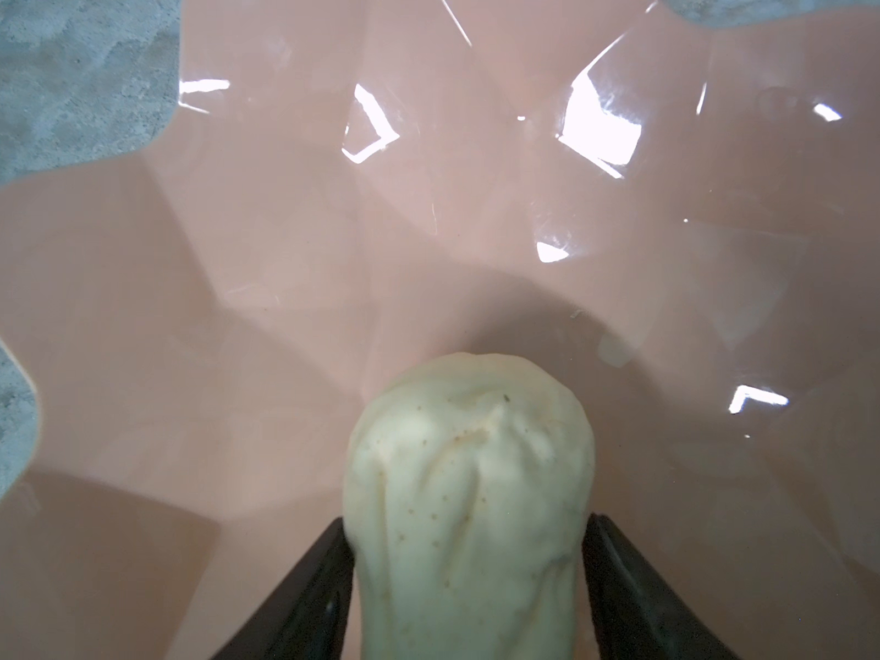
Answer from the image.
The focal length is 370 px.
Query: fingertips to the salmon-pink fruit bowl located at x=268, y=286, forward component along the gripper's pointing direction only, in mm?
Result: 65
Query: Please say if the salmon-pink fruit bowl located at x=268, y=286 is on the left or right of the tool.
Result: left
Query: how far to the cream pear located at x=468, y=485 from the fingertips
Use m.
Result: 0.03
